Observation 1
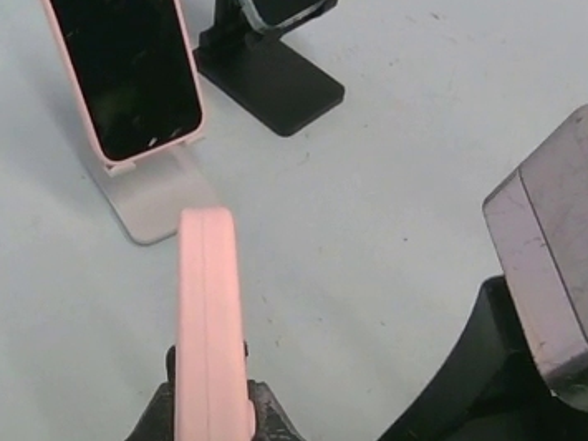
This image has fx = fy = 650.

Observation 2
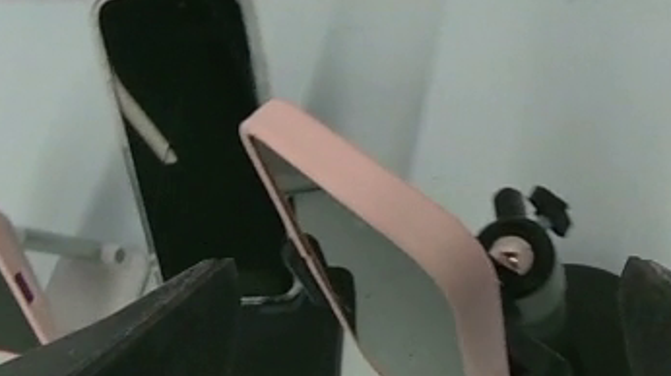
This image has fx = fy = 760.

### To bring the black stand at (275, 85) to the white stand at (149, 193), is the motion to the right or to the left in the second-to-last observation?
left

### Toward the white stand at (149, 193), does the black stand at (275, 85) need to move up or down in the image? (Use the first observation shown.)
down

